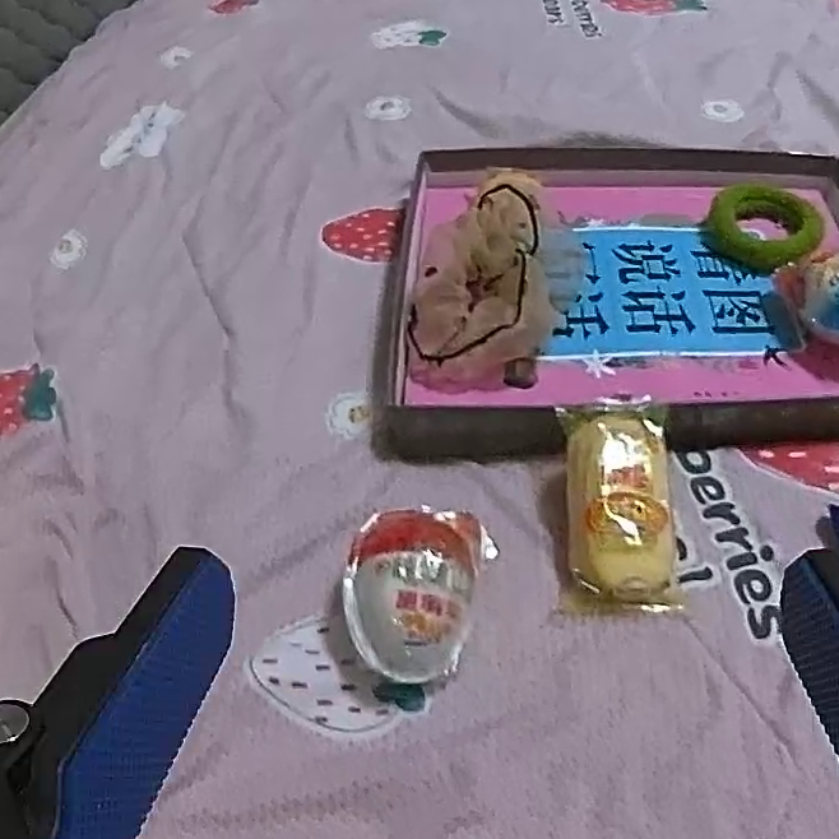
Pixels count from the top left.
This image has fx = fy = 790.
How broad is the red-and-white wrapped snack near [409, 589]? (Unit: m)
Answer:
About 0.051 m.
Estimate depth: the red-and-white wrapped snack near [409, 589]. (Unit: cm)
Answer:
About 28.0 cm.
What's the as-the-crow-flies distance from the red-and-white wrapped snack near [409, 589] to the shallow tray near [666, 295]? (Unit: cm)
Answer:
About 25.7 cm.
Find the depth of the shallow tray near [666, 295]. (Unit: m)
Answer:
About 0.467 m.
